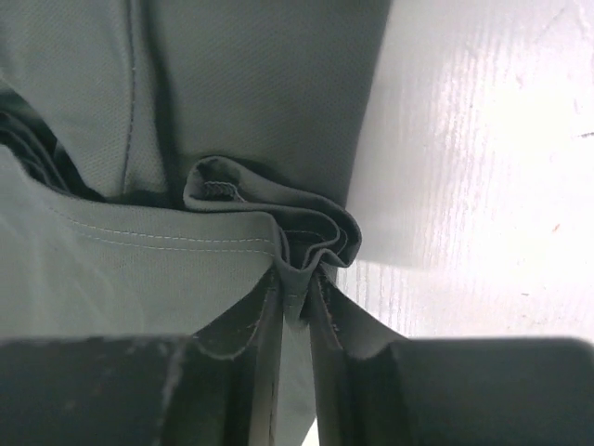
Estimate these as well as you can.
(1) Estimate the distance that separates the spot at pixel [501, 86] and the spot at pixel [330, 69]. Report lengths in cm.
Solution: 6.5 centimeters
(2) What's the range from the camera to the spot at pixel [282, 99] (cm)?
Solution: 14.1 centimeters
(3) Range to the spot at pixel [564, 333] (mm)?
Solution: 167 millimeters
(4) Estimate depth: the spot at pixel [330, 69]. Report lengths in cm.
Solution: 13.4 centimeters
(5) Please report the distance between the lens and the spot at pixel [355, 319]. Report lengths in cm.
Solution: 8.8 centimeters
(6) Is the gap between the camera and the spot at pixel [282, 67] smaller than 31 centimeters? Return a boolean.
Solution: True
